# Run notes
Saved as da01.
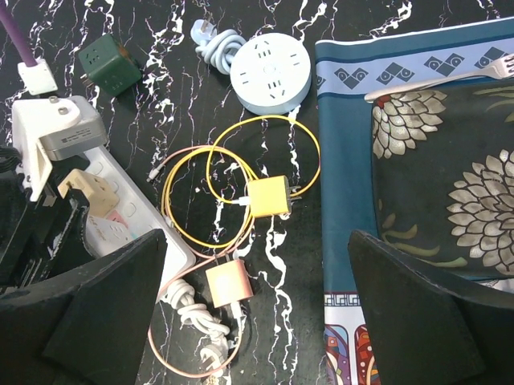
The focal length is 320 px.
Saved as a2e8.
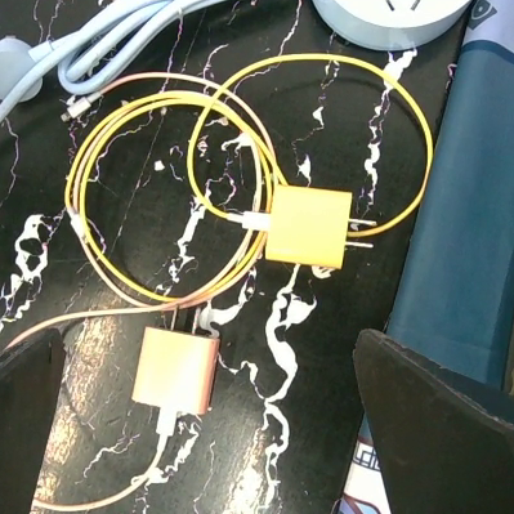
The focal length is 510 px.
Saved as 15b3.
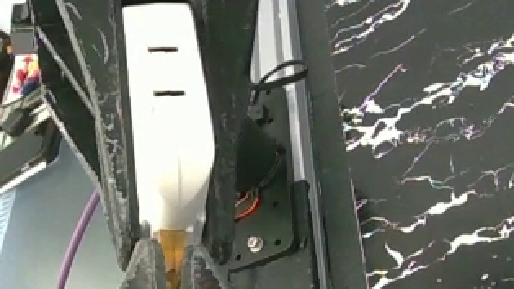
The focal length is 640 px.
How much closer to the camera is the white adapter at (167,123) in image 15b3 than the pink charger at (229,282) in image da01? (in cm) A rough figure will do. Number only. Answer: 20
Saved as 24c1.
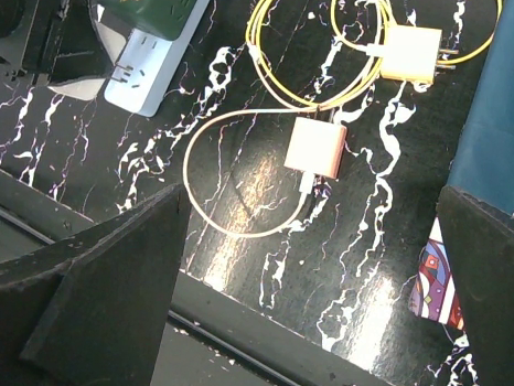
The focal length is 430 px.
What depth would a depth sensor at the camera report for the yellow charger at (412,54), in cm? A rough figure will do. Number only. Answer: 34
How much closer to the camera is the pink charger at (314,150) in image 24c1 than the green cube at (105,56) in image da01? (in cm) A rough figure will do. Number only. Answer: 8
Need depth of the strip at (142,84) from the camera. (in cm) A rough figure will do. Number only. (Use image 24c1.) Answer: 39
